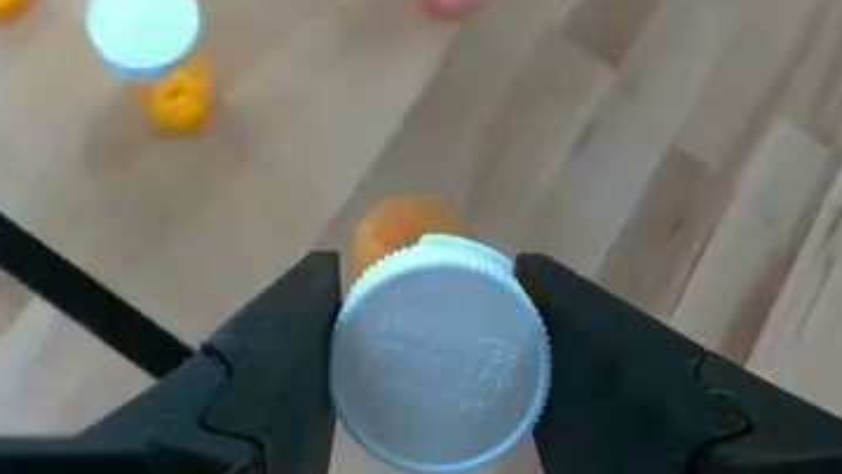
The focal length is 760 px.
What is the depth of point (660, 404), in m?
0.066
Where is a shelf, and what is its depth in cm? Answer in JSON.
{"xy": [109, 235], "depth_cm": 23.0}
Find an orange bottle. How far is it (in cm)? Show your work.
Location: (435, 346)
Opposite edges: (338, 317), (550, 366)
Size in pixels = √((550 - 338)² + (366 - 317)²) = 218 px
Real size ≈ 2.5 cm
Depth = focal length × real size / size in pixels = 760 × 2.5 / 218 = 8.7 cm
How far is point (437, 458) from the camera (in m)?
0.089
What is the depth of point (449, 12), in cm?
25.2
